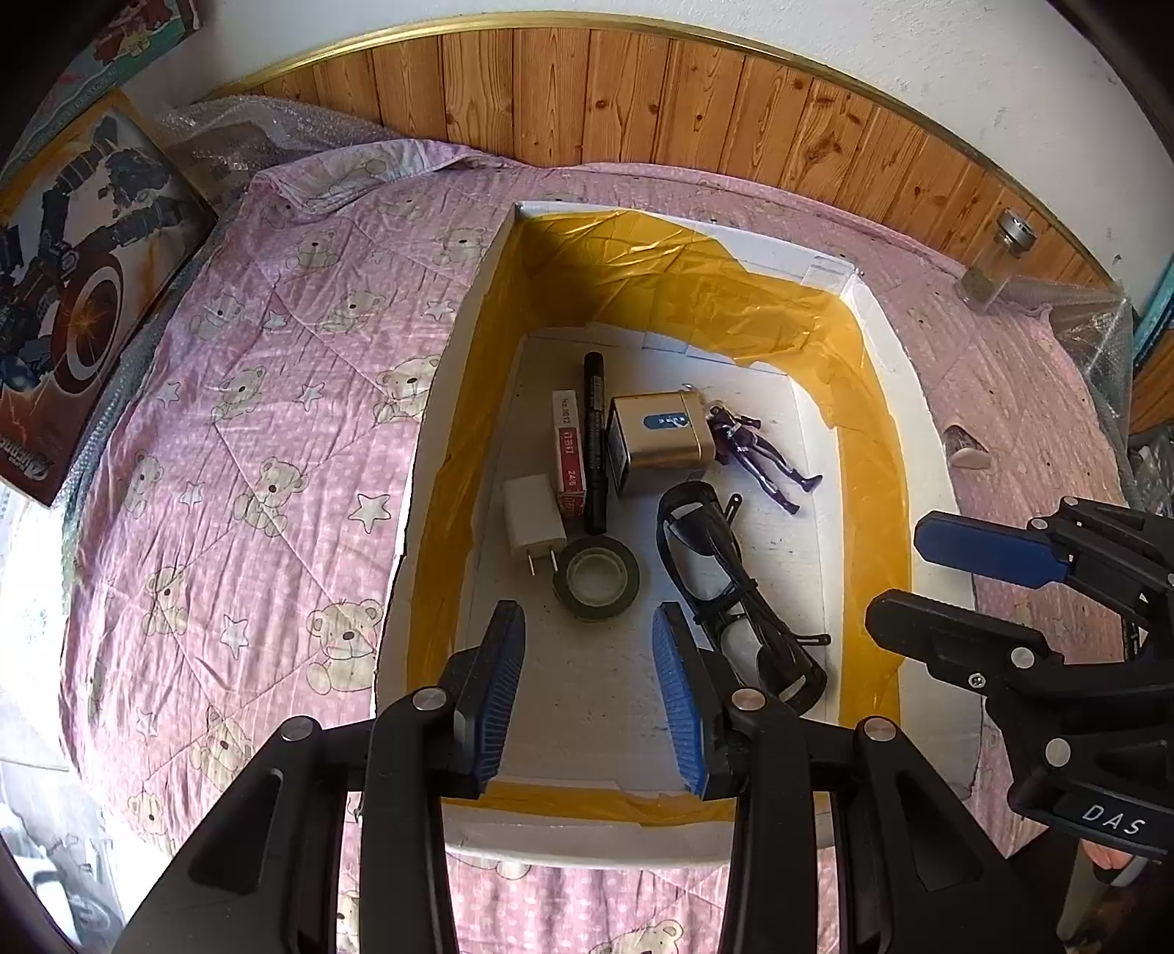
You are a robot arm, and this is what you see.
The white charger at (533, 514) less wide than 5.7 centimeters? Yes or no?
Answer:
yes
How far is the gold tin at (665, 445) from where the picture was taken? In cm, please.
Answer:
Depth: 24.2 centimeters.
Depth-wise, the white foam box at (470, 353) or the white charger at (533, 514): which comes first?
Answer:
The white foam box, by the look of it.
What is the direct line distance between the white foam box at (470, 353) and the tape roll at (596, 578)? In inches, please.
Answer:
I'd say 5.4 inches.
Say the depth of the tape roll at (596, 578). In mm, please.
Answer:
Close to 250 millimeters.
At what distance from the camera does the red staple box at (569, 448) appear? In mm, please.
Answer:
Around 248 millimeters.
